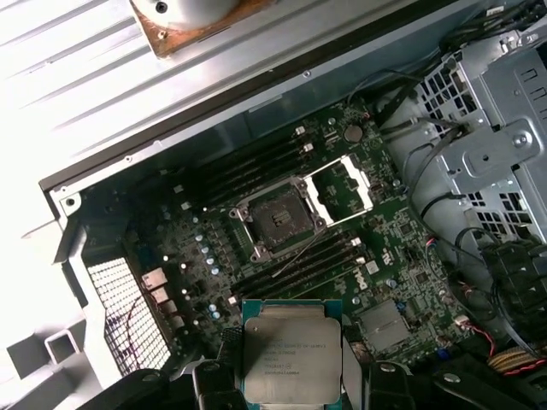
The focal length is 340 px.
Measured from the camera, the farther of the surface at (516, 92) and the cpu located at (291, 350) is the surface at (516, 92).
Measured from the camera, the farther of the surface at (108, 219) and the square metal-framed socket located at (277, 218) is the square metal-framed socket located at (277, 218).
Measured from the camera, the farther of the surface at (444, 31) and the surface at (377, 378) is the surface at (444, 31).
